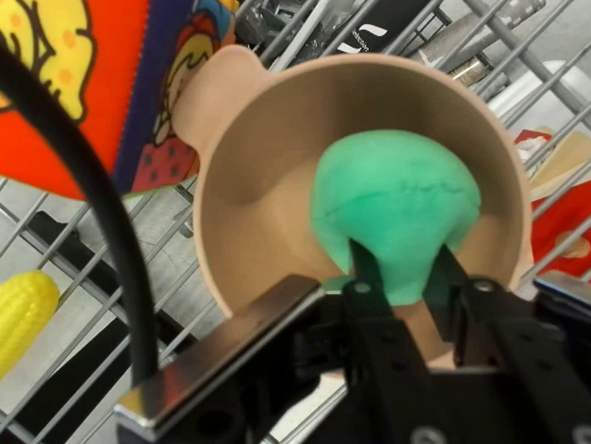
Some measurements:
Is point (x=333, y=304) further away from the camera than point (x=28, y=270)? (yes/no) No
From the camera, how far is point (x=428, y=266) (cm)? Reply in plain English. About 14 cm.
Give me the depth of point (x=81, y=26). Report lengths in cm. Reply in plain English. Depth: 13 cm.
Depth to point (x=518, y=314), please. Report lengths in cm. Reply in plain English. It's 11 cm away.
